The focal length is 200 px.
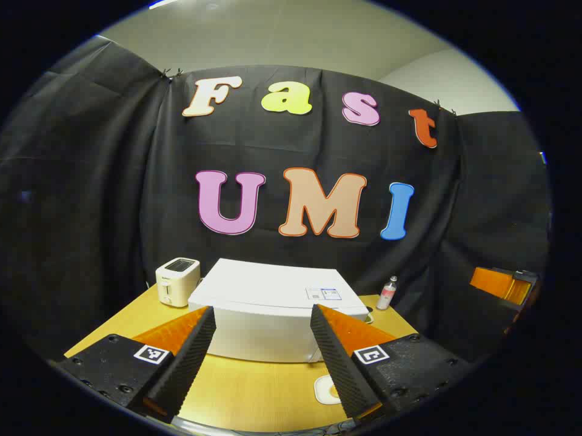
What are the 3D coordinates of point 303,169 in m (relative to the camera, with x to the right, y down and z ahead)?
(0.054, -0.221, 0.766)

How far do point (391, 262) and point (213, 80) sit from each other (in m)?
1.399

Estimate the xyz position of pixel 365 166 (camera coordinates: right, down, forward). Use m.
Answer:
(0.328, -0.250, 0.776)

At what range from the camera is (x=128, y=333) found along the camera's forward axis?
0.322 m

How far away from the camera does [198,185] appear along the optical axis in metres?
0.772

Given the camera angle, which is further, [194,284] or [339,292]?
[194,284]

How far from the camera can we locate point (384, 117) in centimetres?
76.7

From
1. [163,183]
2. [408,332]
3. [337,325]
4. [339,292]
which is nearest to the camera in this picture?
[337,325]

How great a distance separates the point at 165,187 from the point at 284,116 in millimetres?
665

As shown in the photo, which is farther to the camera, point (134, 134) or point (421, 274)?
point (421, 274)

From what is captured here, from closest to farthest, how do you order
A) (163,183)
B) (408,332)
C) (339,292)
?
(339,292) < (408,332) < (163,183)

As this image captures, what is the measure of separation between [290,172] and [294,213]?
18.9 centimetres

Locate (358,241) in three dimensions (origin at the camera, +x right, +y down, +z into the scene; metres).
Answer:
(0.293, 0.114, 0.794)

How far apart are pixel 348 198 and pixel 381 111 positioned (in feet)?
1.855

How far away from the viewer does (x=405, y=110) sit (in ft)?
2.519

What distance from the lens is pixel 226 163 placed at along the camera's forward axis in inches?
30.11

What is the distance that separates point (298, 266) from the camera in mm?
801

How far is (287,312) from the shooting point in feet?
1.132

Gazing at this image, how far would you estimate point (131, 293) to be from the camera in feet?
2.245

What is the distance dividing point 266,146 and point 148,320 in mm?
885

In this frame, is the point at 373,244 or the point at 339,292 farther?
the point at 373,244

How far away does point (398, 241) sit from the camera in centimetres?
78.9

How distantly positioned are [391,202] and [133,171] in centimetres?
122.6
